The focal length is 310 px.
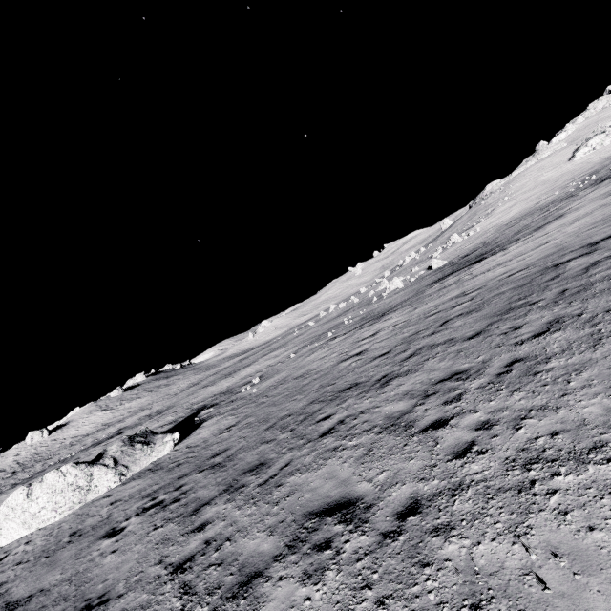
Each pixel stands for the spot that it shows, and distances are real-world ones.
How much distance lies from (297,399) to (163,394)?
61.7m

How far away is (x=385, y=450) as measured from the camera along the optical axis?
6.04 meters

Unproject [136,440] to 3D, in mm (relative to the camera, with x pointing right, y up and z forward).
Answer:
(-10322, -8229, 18609)

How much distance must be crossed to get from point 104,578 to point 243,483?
12.2ft

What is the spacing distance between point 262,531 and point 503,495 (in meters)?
4.20

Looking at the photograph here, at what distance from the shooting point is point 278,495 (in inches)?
258

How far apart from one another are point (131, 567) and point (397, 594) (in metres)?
6.88

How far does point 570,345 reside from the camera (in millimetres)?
6062

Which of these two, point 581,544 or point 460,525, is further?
point 460,525

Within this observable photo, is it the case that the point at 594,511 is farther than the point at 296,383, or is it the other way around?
the point at 296,383

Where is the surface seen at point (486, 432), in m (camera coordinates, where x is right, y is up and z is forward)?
(2.95, -2.08, 4.98)

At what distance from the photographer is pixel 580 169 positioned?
1896 inches

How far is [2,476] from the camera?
163 feet

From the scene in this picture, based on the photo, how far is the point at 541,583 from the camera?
278cm

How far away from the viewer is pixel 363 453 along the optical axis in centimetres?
633

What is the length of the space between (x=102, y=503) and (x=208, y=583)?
12.2m

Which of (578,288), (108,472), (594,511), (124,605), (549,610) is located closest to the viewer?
(549,610)

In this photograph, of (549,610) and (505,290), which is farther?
(505,290)

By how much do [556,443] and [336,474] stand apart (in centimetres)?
374

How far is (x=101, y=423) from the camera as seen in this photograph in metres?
62.0

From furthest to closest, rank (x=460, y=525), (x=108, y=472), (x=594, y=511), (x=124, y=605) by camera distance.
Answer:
(x=108, y=472) > (x=124, y=605) > (x=460, y=525) > (x=594, y=511)

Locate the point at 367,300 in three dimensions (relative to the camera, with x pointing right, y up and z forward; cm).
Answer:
(940, 80, 4666)

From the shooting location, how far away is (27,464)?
2032 inches
